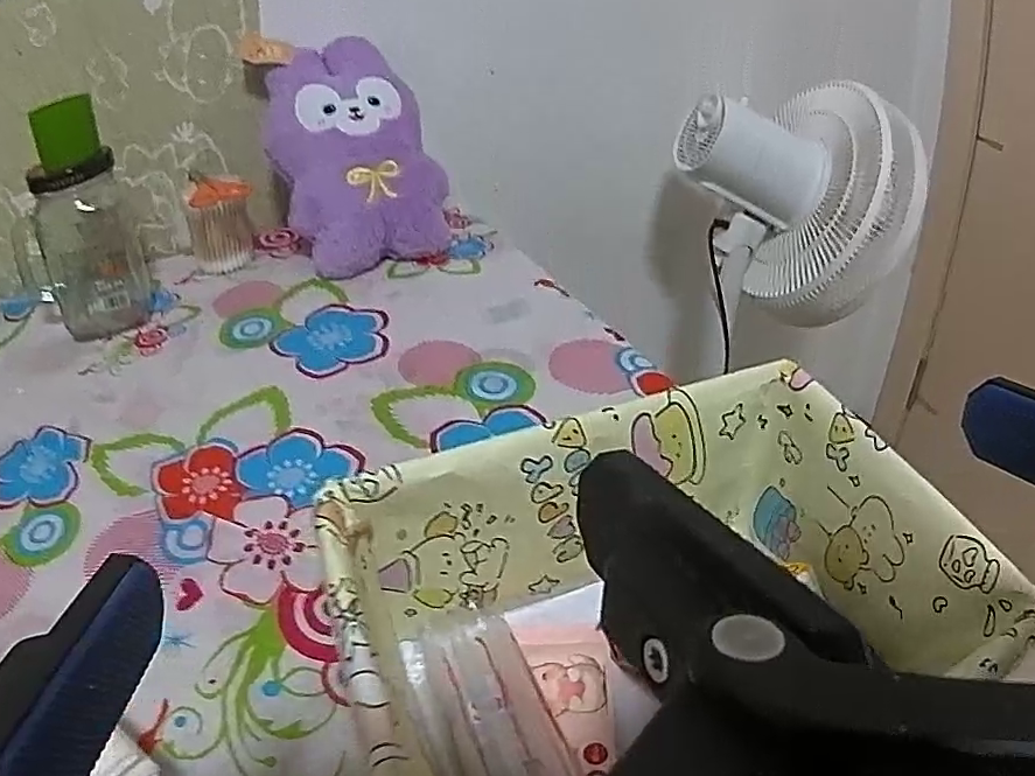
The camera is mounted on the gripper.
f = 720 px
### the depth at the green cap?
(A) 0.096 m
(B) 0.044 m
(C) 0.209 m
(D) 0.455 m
D

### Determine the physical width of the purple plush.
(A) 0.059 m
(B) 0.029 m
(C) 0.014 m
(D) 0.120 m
D

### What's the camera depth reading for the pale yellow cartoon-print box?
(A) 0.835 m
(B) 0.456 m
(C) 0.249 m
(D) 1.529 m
C

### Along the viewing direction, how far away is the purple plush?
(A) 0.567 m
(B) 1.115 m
A

